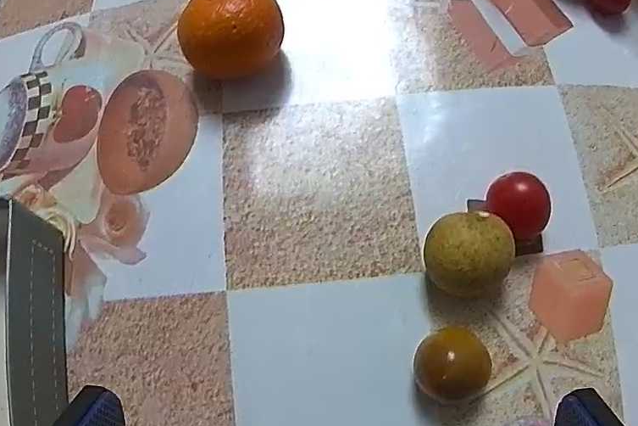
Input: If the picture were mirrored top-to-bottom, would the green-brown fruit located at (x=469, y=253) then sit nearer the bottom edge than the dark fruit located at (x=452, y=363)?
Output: yes
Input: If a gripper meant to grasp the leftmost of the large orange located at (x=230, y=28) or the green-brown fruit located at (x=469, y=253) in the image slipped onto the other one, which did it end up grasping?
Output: the green-brown fruit
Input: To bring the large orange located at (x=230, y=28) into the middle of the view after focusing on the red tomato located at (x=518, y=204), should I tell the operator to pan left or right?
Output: left
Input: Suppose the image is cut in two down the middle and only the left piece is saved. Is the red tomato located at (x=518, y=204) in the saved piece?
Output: no
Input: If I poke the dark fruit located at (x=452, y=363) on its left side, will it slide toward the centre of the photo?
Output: no
